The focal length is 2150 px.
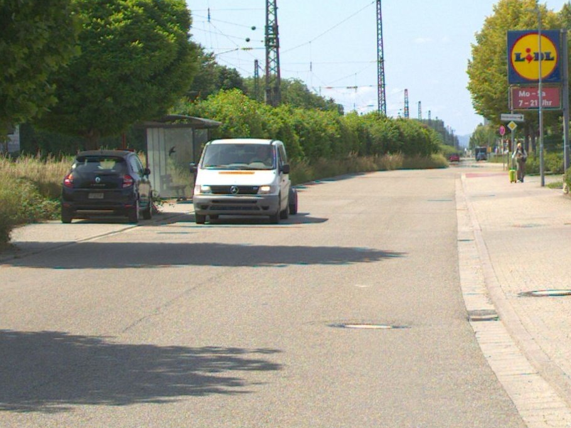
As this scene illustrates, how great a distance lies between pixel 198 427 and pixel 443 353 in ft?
16.5

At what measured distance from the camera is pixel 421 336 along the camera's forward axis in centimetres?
1875

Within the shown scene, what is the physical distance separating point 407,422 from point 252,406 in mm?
1315

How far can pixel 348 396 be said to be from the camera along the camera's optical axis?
14.1m

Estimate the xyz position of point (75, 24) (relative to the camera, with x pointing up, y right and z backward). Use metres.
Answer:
(3.15, -3.51, -36.13)

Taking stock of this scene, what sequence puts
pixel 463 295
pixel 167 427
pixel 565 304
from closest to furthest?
pixel 167 427, pixel 565 304, pixel 463 295

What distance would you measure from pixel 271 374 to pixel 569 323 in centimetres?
475

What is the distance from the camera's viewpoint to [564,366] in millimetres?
15555

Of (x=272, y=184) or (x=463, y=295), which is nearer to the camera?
(x=463, y=295)

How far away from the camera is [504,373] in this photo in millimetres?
15588

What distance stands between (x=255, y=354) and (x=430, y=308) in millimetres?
5322

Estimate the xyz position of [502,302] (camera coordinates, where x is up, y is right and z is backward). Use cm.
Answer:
(-95, 235, -2320)

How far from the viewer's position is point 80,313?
70.0 feet

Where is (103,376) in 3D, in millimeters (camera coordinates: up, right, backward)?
(-1162, -1303, -15606)

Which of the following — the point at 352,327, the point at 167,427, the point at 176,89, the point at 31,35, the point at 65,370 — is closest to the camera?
the point at 167,427

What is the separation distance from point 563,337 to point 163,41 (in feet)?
106

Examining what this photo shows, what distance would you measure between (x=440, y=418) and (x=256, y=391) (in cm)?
204

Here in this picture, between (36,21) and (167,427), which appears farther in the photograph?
(36,21)

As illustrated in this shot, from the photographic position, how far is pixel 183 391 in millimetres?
14580

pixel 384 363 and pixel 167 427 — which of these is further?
pixel 384 363

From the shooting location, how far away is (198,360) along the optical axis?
54.5 feet

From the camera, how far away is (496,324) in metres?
20.1

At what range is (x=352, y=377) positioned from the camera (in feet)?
50.4
